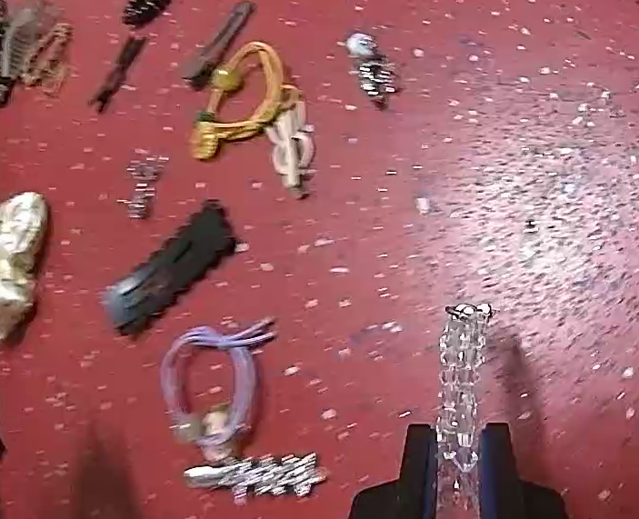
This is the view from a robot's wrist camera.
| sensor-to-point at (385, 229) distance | 22.1 cm. |
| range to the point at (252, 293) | 24.6 cm. |
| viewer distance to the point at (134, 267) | 28.8 cm. |
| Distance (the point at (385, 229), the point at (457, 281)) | 3.7 cm. |
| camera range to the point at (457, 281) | 20.2 cm. |
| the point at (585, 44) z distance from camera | 19.8 cm. |
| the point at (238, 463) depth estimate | 22.4 cm. |
